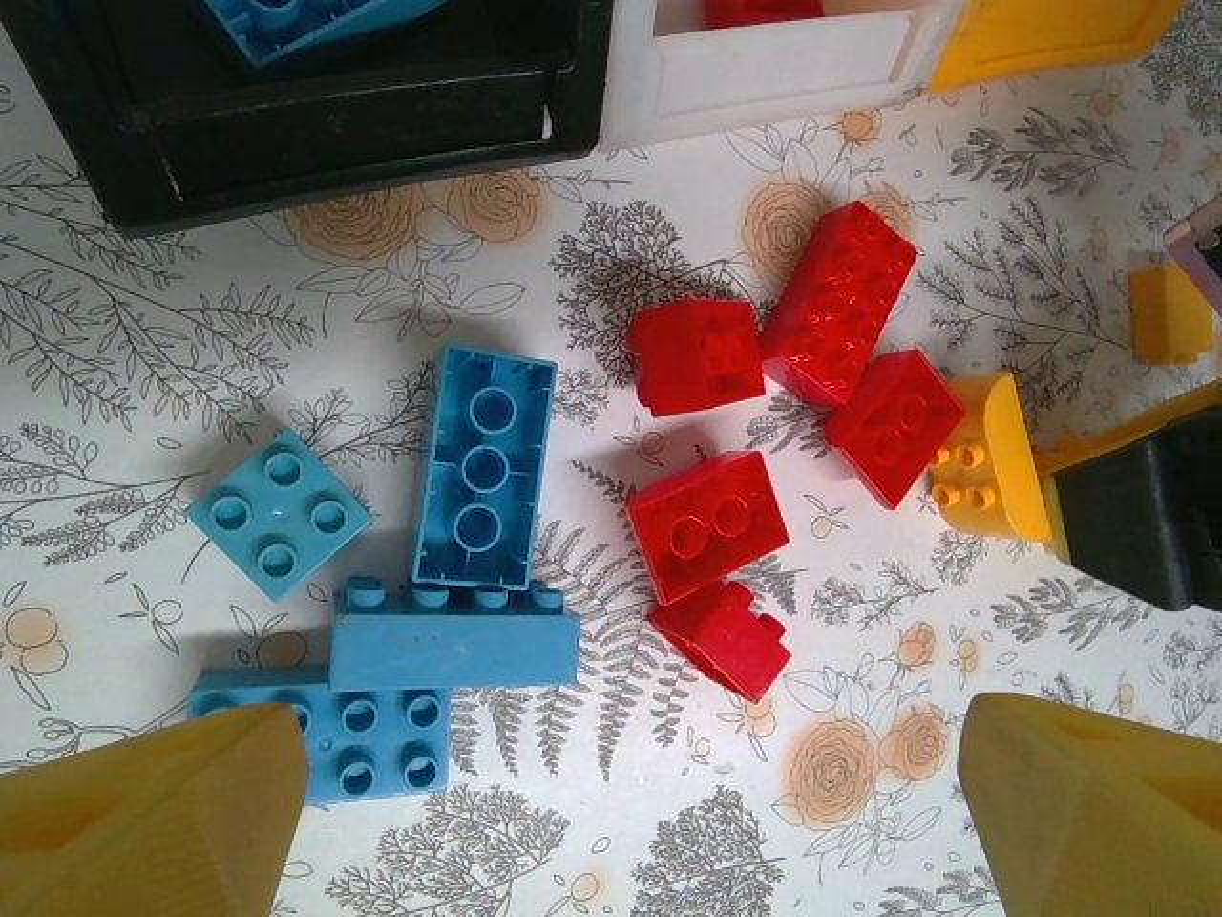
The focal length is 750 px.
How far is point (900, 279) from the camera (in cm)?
25.6
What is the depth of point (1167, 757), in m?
0.07
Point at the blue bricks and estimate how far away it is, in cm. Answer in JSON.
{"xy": [478, 469], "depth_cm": 20.7}
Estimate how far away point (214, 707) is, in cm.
17.7
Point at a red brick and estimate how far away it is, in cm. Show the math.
Position in the image: (711, 520)
Edge pixels: (686, 471), (729, 571)
Span in the image = sqrt((729 - 686)**2 + (571 - 471)**2) = 109 px
Actual span ~ 3.4 cm
Distance = focal length * actual span / span in the image = 750 * 3.4 / 109 = 23.4 cm
